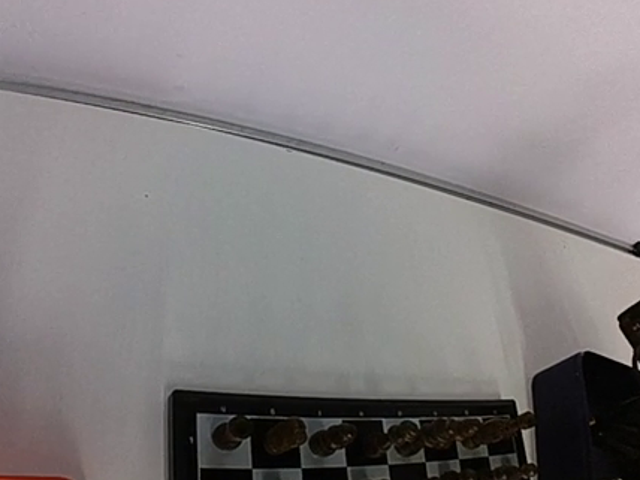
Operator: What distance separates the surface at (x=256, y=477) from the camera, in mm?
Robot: 273mm
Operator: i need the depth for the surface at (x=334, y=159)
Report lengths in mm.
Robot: 496mm
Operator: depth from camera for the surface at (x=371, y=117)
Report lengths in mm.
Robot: 480mm
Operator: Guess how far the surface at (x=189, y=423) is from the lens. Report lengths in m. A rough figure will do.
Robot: 0.28m
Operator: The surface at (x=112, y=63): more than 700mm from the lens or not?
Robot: No
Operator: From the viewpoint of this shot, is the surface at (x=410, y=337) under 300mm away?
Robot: No
